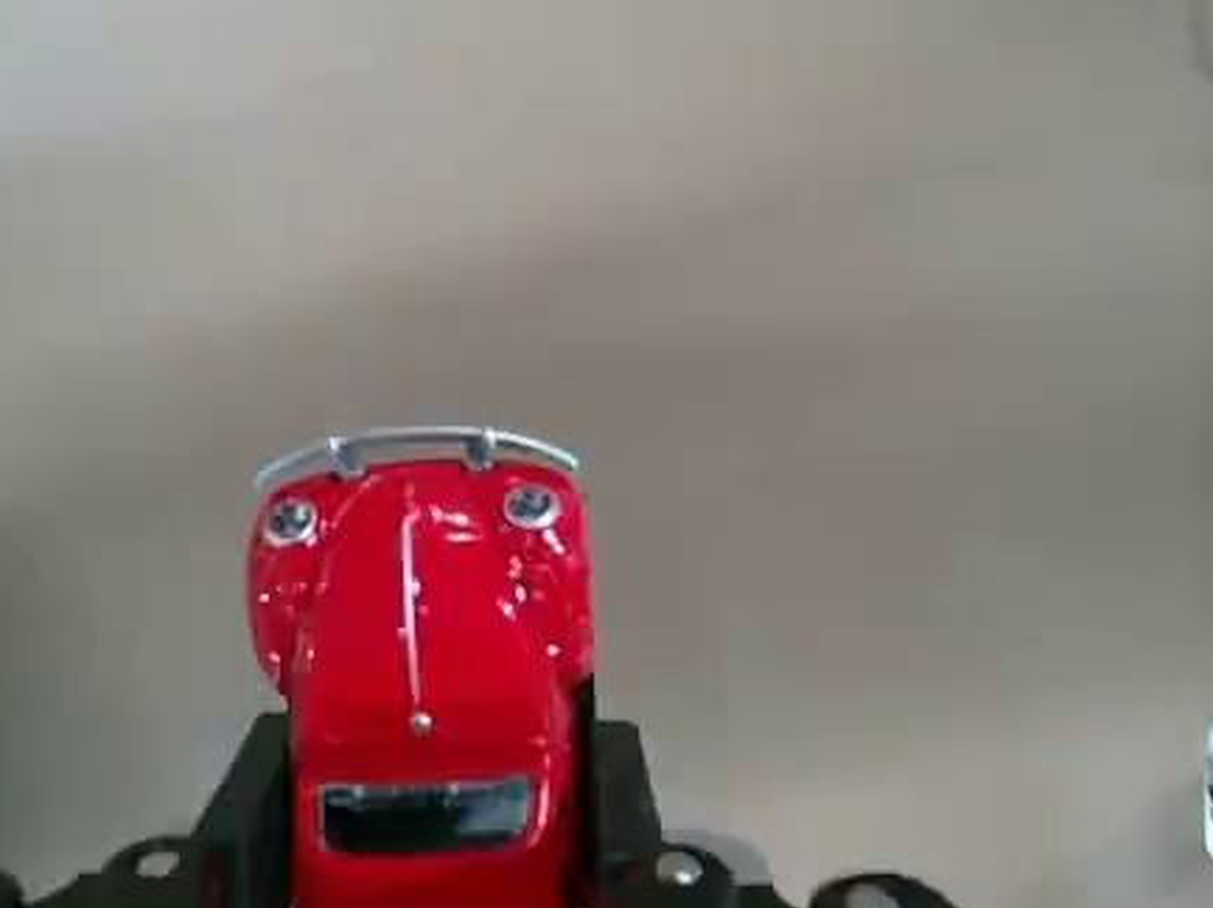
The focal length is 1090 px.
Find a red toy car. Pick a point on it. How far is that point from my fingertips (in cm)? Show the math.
Where the fingertips would meet: at (451, 771), depth ≈ 15.6 cm
Red toy car: at (421, 570), depth ≈ 13.7 cm
Ahead = object depth - fingertip depth = 13.7 - 15.6 = -1.9 cm
Right of the fingertips ≈ -0.3 cm
Down from the fingertips ≈ -3.2 cm
Distance = √(ahead² + right² + down²) = √((-1.9)² + (-0.3)² + (-3.2)²) = 3.7 cm
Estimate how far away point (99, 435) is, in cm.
41.7
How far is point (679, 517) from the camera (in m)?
0.45
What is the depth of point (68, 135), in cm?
38.3
